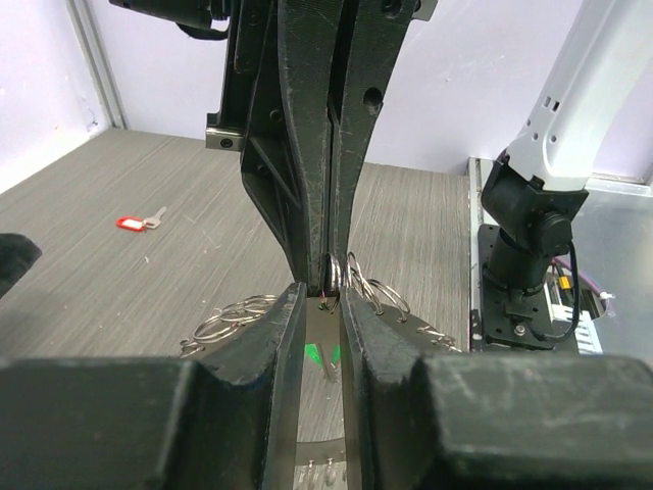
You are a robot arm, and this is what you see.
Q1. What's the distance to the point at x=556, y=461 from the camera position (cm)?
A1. 2.9 centimeters

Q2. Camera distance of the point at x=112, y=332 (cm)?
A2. 41.9 centimeters

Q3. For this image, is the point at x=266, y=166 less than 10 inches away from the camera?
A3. yes

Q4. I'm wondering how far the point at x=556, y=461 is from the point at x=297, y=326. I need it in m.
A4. 0.093 meters

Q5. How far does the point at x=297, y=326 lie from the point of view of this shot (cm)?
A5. 11.9 centimeters

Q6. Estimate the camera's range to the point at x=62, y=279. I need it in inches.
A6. 18.8 inches

